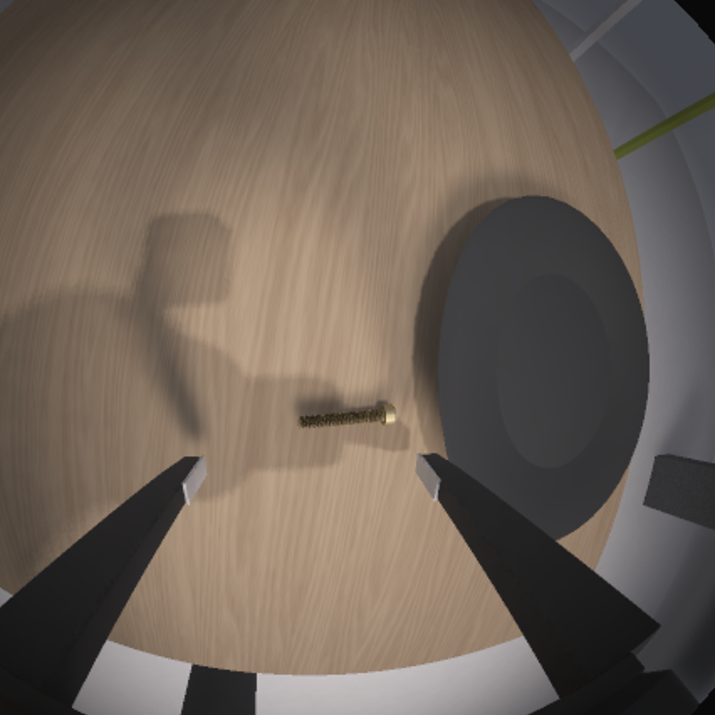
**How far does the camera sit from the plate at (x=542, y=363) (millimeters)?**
170 millimeters

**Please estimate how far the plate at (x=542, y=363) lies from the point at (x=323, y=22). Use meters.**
0.289 meters

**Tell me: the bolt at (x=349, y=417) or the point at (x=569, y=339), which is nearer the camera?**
The bolt at (x=349, y=417)

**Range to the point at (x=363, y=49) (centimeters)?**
15.5 centimeters

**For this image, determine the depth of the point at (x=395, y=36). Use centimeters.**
16.3 centimeters

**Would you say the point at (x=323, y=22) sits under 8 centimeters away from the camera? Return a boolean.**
False

